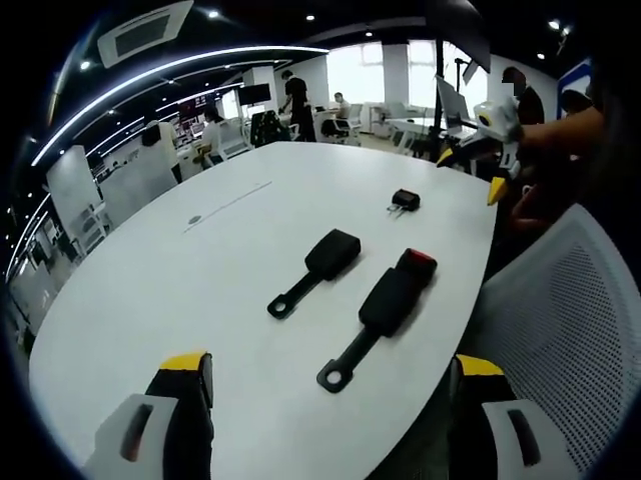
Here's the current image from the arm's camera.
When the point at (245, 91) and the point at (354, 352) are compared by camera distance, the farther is the point at (245, 91).
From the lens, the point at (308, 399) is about 6.8 inches away.
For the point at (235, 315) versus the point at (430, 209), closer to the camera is the point at (235, 315).
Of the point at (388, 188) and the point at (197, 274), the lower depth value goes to the point at (197, 274).
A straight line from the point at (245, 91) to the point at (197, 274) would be 152.7 inches long.
